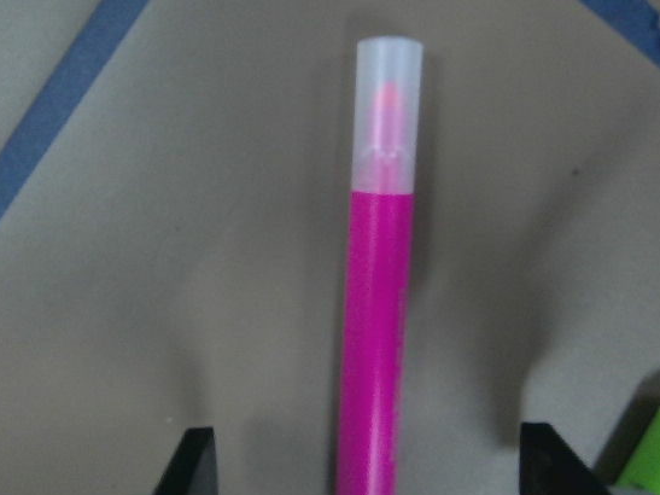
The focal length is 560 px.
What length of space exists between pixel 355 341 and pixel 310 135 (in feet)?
0.18

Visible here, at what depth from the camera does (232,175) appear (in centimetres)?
14.8

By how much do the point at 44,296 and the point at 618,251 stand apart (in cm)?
15.5

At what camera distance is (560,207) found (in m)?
0.14

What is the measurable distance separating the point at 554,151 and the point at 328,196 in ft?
0.19

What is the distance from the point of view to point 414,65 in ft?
0.44

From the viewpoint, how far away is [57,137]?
0.15m

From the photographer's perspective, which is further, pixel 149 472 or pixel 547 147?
pixel 149 472

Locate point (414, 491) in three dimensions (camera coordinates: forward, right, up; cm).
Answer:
(15.9, 2.4, -6.9)

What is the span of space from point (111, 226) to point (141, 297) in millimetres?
21

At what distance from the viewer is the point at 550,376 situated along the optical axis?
0.493 ft

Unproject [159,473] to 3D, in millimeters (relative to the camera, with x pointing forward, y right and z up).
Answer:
(163, -49, -66)

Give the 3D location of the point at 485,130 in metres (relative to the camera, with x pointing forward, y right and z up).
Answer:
(0.142, 0.039, 0.029)

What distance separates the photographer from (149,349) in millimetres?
157

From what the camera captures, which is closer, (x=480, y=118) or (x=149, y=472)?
(x=480, y=118)

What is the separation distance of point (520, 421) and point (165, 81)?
0.13m

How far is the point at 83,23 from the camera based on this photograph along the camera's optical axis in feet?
0.47

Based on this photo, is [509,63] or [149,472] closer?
[509,63]

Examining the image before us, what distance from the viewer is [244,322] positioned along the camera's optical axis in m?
0.15

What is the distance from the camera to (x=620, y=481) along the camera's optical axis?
5.81 inches

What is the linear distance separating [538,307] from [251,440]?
0.09 meters
